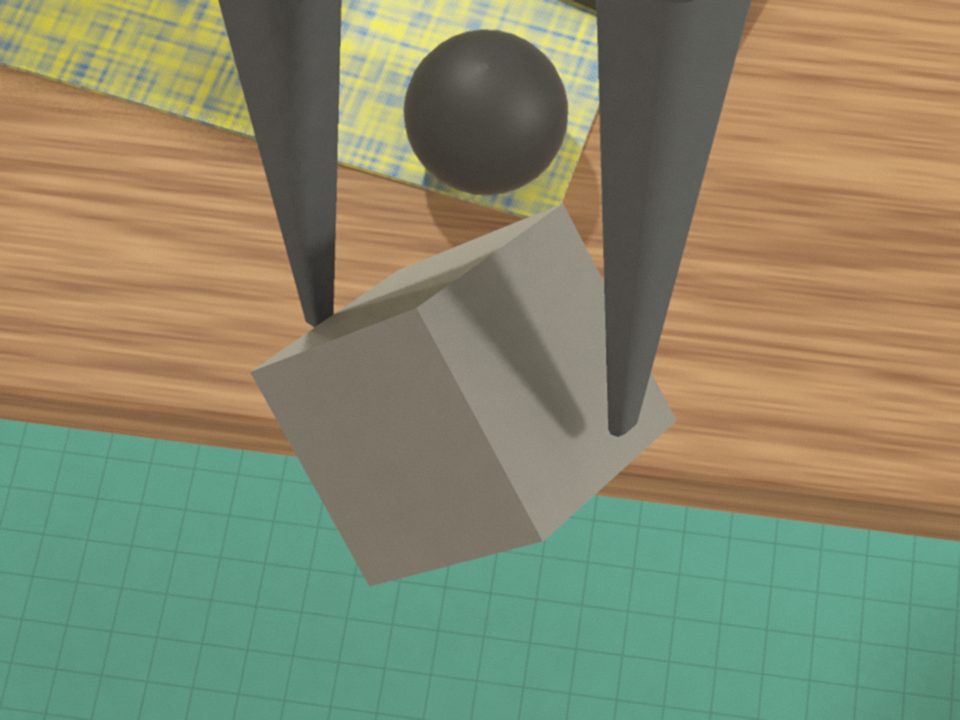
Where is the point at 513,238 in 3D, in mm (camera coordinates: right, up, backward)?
(7, 24, -436)

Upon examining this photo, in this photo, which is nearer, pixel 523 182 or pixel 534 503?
pixel 534 503

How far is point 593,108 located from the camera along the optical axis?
31.58 inches

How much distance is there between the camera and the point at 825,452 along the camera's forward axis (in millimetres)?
744

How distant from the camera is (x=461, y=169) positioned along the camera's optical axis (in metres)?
0.752

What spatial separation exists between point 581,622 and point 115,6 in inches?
30.81

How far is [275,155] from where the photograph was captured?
0.441 meters

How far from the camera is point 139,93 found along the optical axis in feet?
2.657

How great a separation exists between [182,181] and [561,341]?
0.383 metres

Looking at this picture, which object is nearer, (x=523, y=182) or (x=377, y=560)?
(x=377, y=560)

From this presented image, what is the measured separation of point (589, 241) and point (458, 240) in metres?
0.046

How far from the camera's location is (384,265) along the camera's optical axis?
0.779 metres

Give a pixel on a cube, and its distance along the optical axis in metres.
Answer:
(460,401), 0.417 metres

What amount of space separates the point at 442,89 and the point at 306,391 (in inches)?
12.63

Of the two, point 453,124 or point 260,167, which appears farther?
point 260,167

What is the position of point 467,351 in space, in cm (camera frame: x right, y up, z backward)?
(-0.2, 0.2, -41.9)

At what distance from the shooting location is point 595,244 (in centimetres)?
78.0

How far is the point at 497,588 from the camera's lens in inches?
60.20
